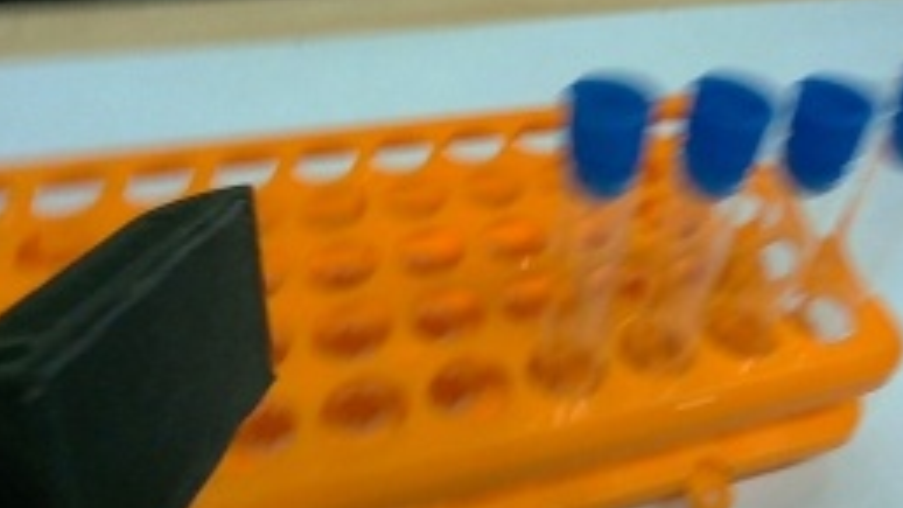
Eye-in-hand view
If this photo were printed on thin paper and viewed through the back against a light, would the blue cap at (831, 110) appear to the right or left of the blue-capped test tube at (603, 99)?

Left

If the blue-capped test tube were spun around to face directly away from the blue cap at (831, 110), which side of the picture would it be facing, left or right?

Left

